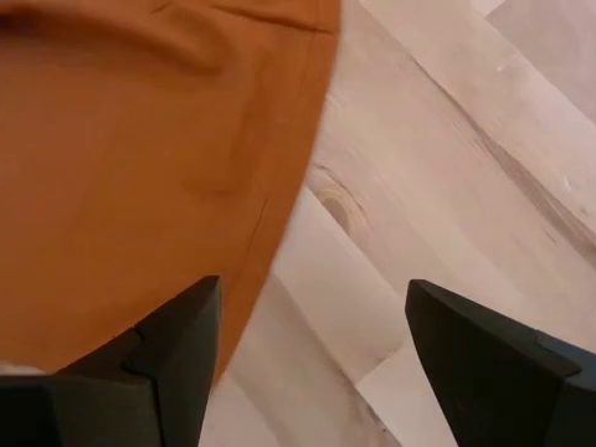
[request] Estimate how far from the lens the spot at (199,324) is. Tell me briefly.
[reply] 79 mm.
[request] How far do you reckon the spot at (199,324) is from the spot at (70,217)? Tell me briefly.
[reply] Roughly 169 mm in a straight line.
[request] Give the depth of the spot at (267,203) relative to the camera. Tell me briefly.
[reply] Somewhere near 212 mm.
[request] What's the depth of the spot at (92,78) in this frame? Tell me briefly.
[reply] Estimated at 222 mm.
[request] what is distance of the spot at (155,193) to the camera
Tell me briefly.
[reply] Roughly 212 mm.
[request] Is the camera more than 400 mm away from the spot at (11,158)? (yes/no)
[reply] No.
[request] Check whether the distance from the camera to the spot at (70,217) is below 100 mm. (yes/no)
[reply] No.
